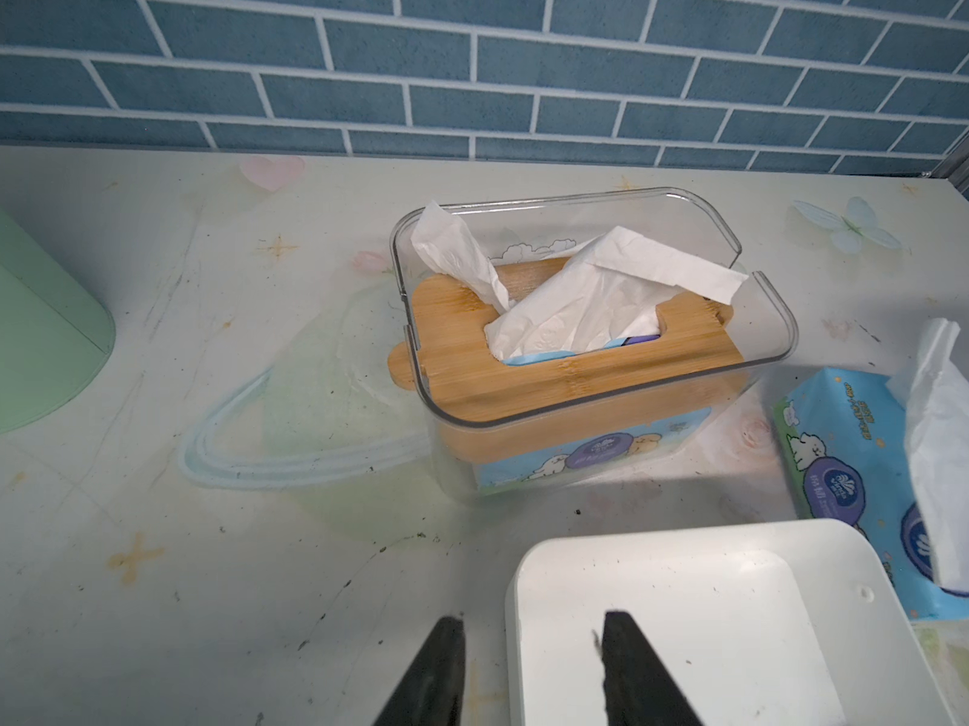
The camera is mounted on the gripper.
If the gripper and the tissue pack were listed in the camera's left-to-right order, would the tissue pack come last?
Yes.

Suppose the white box at 658,628 gets flicked horizontally so it leaves the picture as soon as possible. Does it go right or left?
Right.

